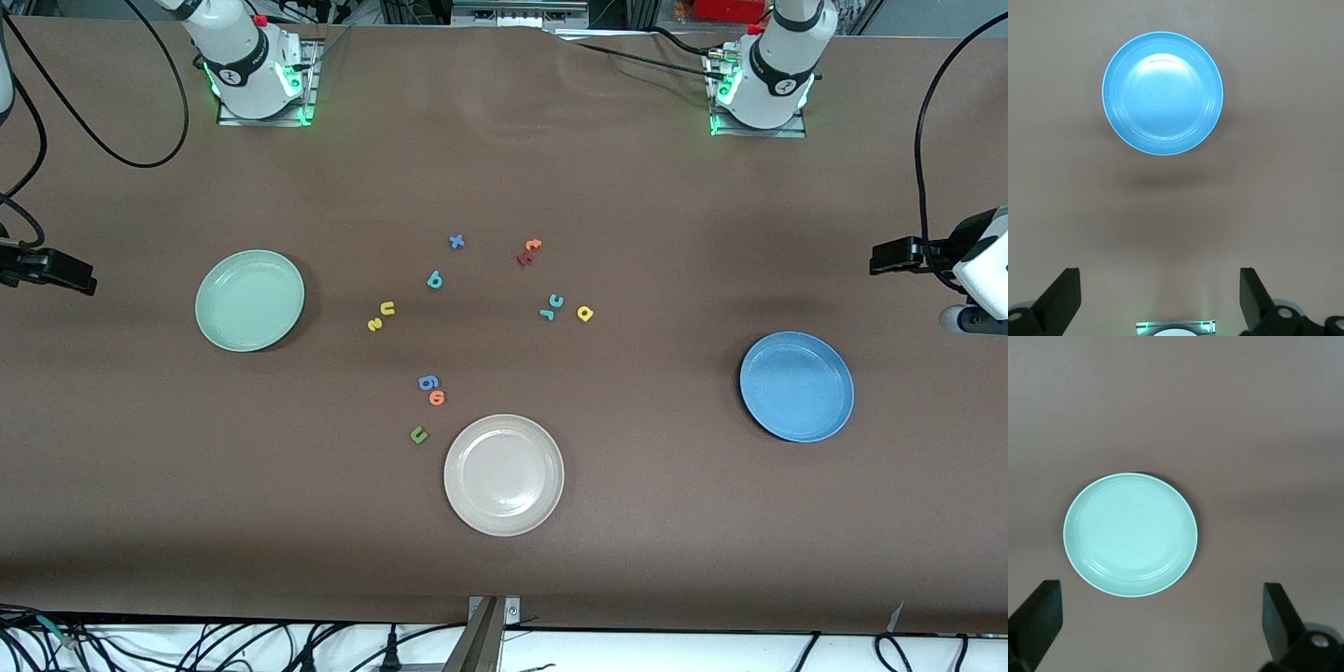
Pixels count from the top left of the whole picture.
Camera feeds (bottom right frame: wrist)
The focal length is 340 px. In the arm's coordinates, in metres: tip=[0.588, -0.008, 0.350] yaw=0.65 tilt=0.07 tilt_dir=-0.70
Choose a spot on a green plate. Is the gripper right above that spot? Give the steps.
Green plate: pixel (1131, 533)
Spot straight below the gripper: (1174, 461)
Error right in the picture ≈ -0.068 m
Error up in the picture ≈ -0.113 m
Picture right, in the arm's axes = (cos(yaw), sin(yaw)) = (cos(0.65), sin(0.65)) = (0.796, 0.605)
Picture up, in the arm's axes = (-sin(yaw), cos(yaw)) = (-0.605, 0.796)
Move = error right * picture right + error up * picture up = -0.068 * (0.796, 0.605) + (-0.113) * (-0.605, 0.796) = (0.014, -0.131) m
Goal = tip + move = (0.588, -0.008) + (0.014, -0.131) = (0.602, -0.139) m
Length of the move = sqrt(0.014^2 + (-0.131)^2) = 0.132 m
Lined up (within 0.02 m)? 0.132 >= 0.02, so no
